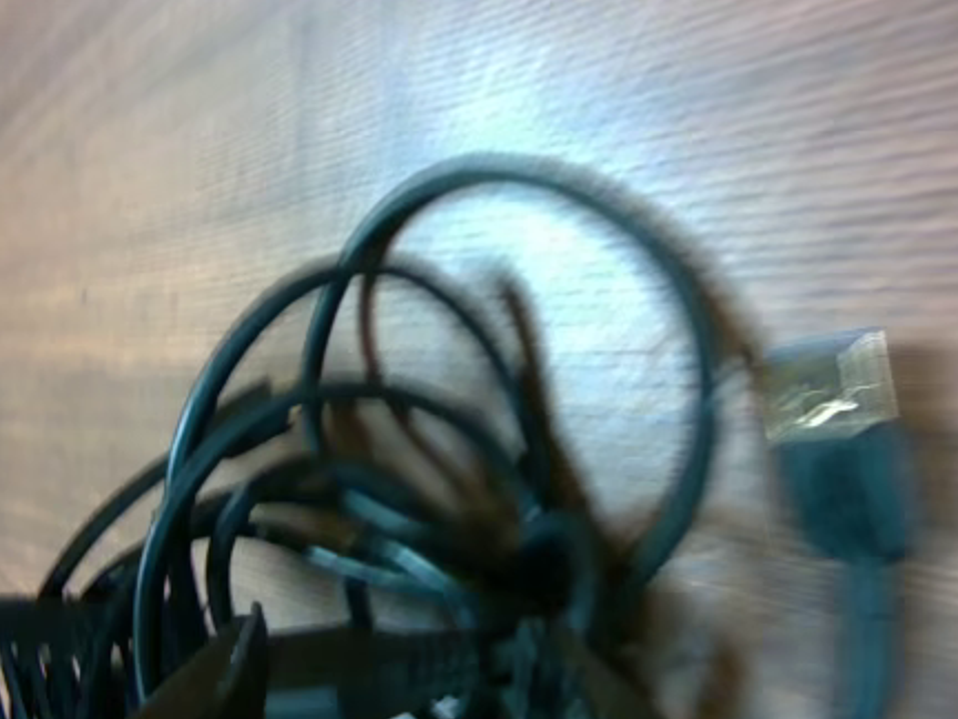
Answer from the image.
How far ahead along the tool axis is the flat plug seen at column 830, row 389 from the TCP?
2.7 centimetres
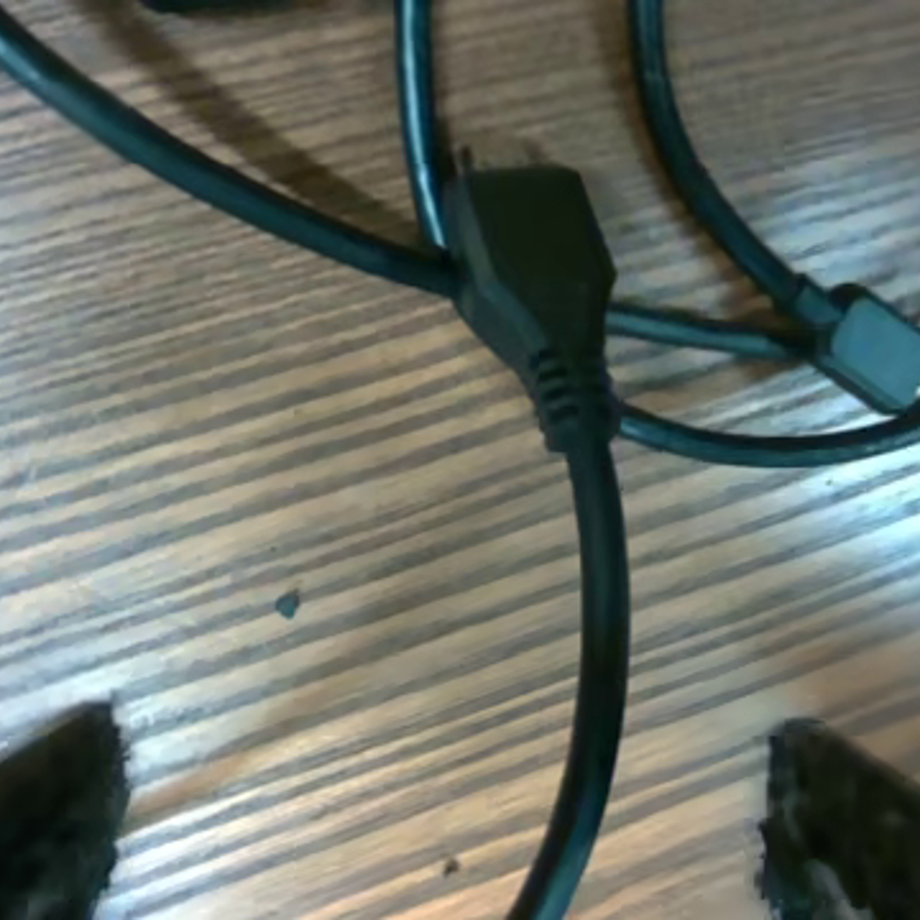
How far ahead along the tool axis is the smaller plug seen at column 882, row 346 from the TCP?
7.0 centimetres
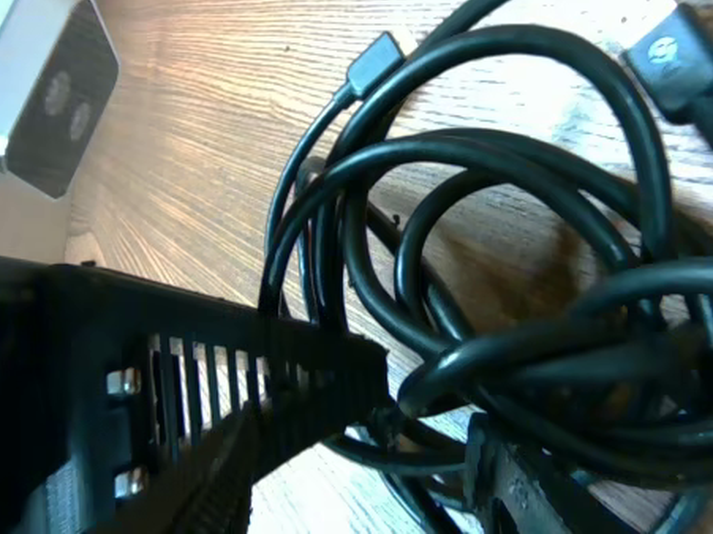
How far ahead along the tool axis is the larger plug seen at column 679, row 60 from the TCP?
3.8 centimetres
